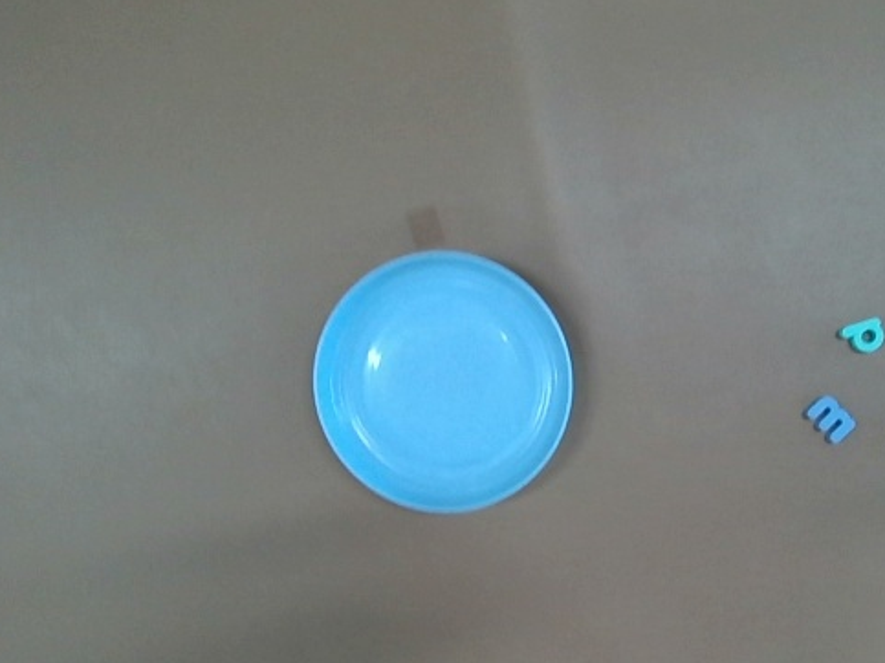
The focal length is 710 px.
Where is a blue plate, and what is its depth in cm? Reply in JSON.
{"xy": [444, 363], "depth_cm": 55.8}
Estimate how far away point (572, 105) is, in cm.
53.9
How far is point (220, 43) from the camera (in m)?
0.530
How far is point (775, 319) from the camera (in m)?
0.562
